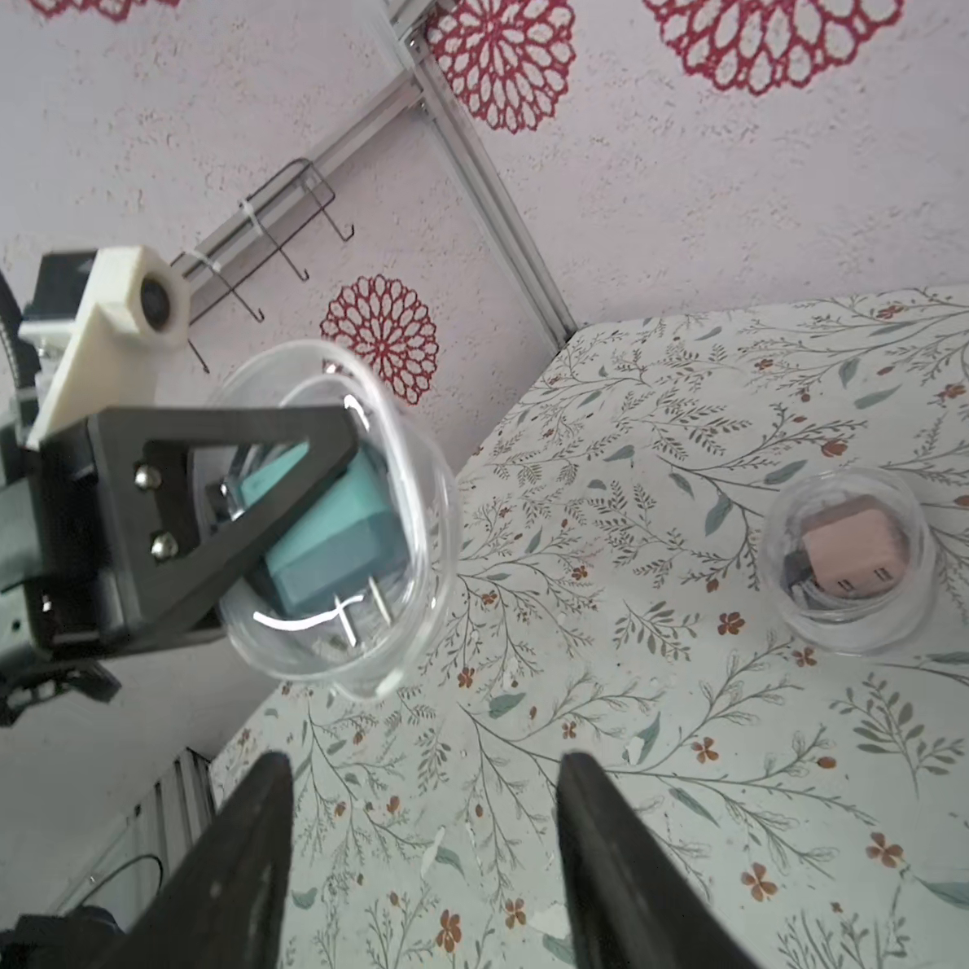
Moving straight along its axis, the tool tip reaches the level of the pink charger seen at (848, 559) after 20 cm.
Measured left/right from the fingertips, the pink charger seen at (848, 559) sits 24 cm to the right.
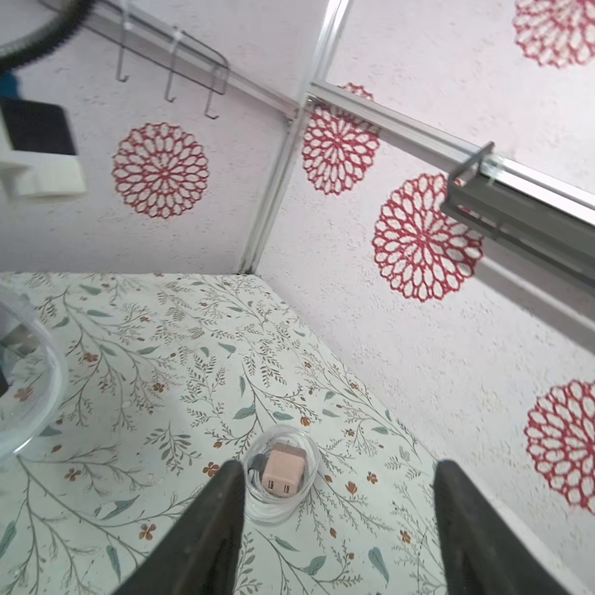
Moving straight along its axis, the tool tip reaches the level of the pink charger seen at (283, 472) after 19 cm.
Measured left/right from the fingertips, the pink charger seen at (283, 472) sits 7 cm to the left.
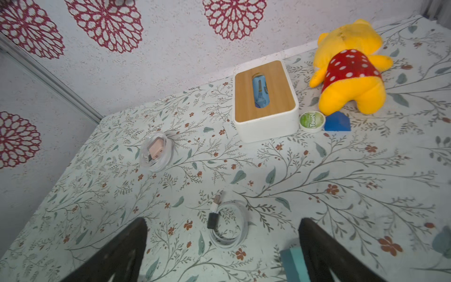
Moving straight along its axis, the tool tip reaches the level of the dark-blue block after 21 cm.
Measured left/right from the fingertips, the dark-blue block sits 20 cm to the right.
